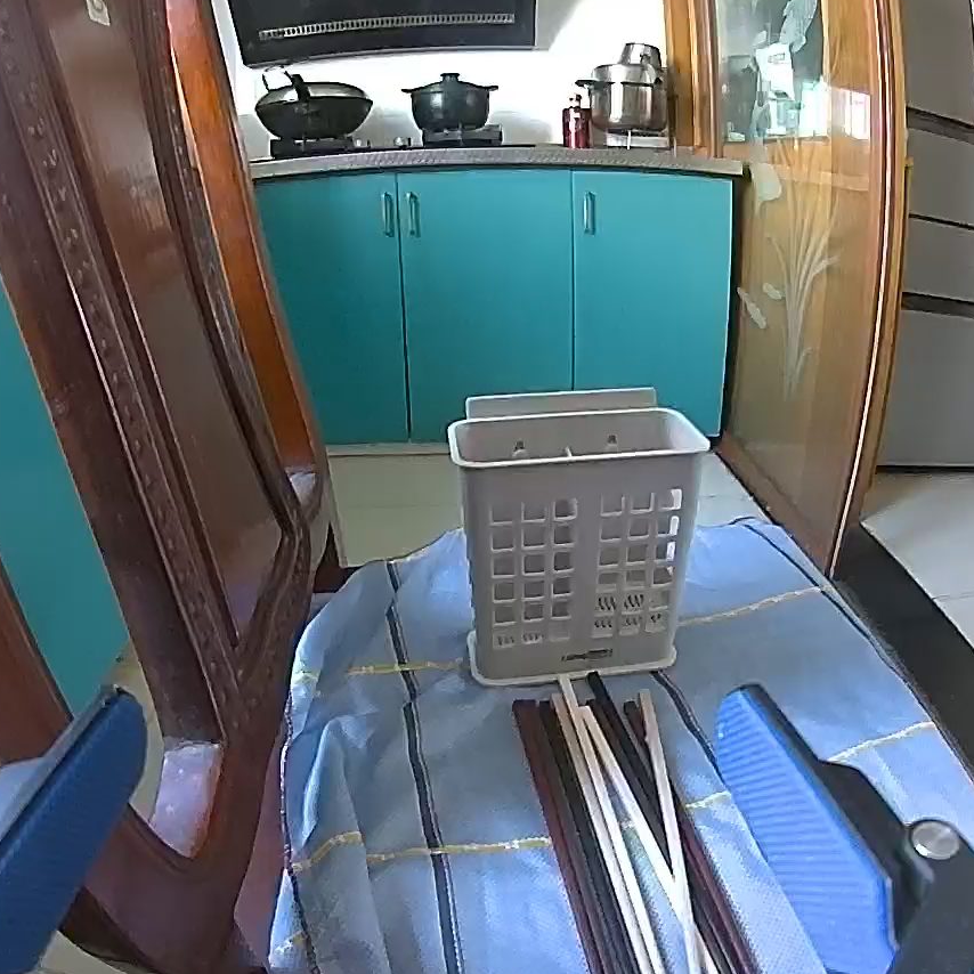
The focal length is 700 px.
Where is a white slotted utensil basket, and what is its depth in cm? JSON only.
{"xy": [581, 486], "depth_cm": 37.2}
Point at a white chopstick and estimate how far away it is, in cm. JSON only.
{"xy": [650, 722], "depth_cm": 37.7}
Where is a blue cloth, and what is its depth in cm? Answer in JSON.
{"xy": [429, 954], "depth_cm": 25.9}
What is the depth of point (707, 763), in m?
0.353
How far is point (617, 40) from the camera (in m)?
1.801
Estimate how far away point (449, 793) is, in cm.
34.9
